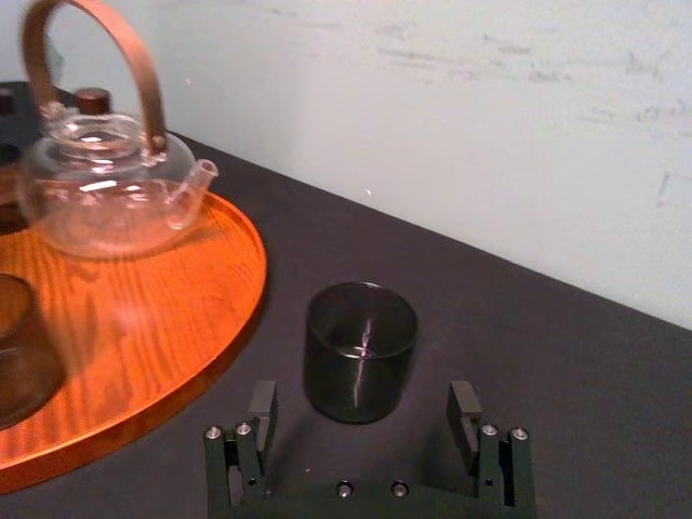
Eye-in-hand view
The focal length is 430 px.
(1) distance the spot at pixel (56, 176) and the spot at pixel (488, 461)
[A] 75.9 cm [B] 34.7 cm
Solution: B
(2) distance the spot at pixel (570, 458) and the spot at pixel (47, 386)
[A] 30.6 cm [B] 19.6 cm
Solution: A
(3) distance the spot at pixel (453, 47) and the spot at pixel (522, 364)
[A] 15.9 cm [B] 27.8 cm
Solution: B
(4) Which lies at the greater depth: the spot at pixel (488, 461) or the spot at pixel (522, 364)?
[A] the spot at pixel (522, 364) [B] the spot at pixel (488, 461)
Solution: A
(5) At what distance from the camera does the spot at pixel (570, 458) appear?
[A] 186.6 cm [B] 24.8 cm [C] 48.6 cm [D] 95.2 cm
Solution: B
(6) Note to self: check how much farther the spot at pixel (453, 47) is from the camera than the spot at pixel (108, 410).
[A] 6.3 cm [B] 13.6 cm
Solution: B
